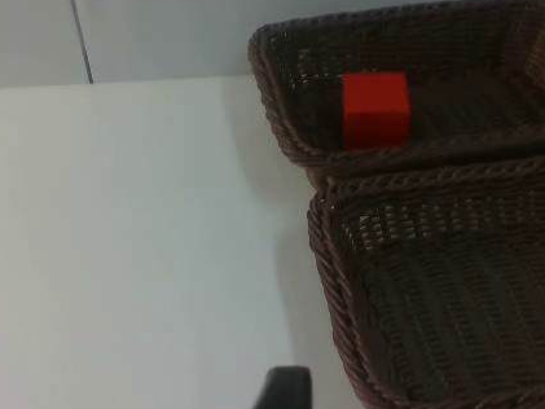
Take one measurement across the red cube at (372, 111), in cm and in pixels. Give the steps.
Actual span ≈ 5.0 cm
Edges: (343, 111), (409, 111)
Span in pixels = 409 - 343 = 66 px
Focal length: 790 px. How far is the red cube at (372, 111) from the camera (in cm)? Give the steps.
Depth = focal length * actual span / span in pixels = 790 * 5.0 / 66 = 59.8 cm
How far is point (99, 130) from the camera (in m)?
0.690
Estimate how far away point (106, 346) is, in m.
0.525
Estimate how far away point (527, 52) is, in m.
0.728
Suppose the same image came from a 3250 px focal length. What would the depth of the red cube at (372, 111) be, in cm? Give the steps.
Depth = focal length * actual span / span in pixels = 3250 * 5.0 / 66 = 246.2 cm
